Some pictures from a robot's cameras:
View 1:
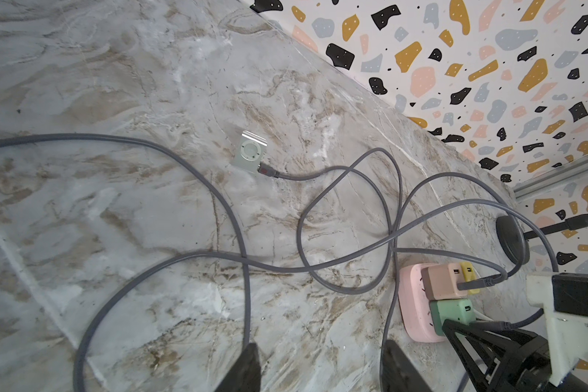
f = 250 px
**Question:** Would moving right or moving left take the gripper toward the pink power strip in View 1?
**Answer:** Right.

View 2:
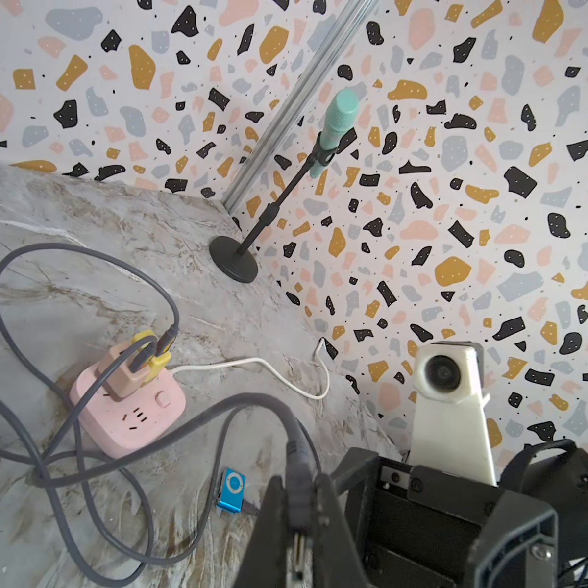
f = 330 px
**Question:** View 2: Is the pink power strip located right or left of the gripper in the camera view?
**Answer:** Left.

